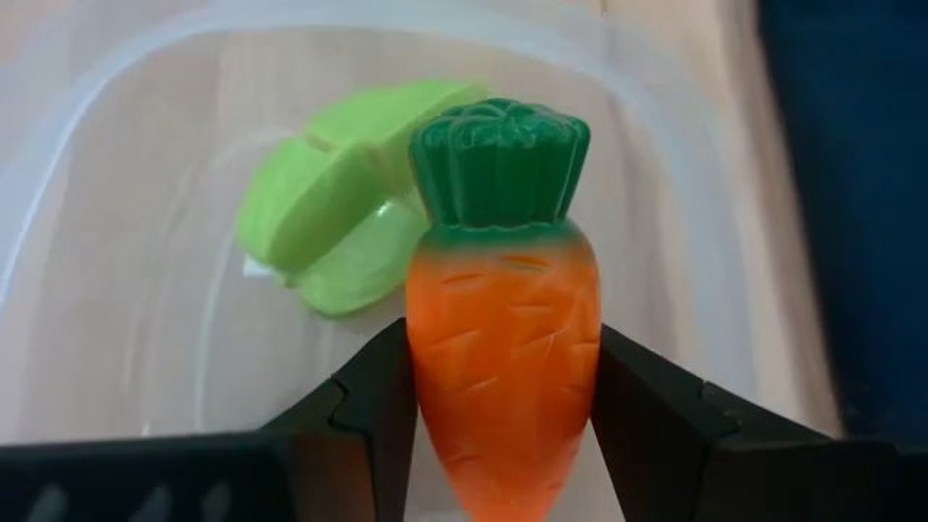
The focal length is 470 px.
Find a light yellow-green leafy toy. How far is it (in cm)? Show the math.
Position in the image: (334, 222)
Edges: (299, 292), (393, 86)
Apparent size = √((393 - 299)² + (292 - 86)²) = 226 px
Physical size ≈ 5.4 cm
Distance = focal length · physical size / apparent size = 470 · 5.4 / 226 = 11.2 cm
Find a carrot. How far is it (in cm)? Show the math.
Position in the image: (503, 277)
Edges: (408, 310), (599, 310)
Apparent size = 599 - 408 = 191 px
Physical size ≈ 3.3 cm
Distance = focal length · physical size / apparent size = 470 · 3.3 / 191 = 8.1 cm
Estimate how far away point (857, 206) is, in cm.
15.2
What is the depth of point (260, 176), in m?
0.111
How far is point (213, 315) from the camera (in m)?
0.140
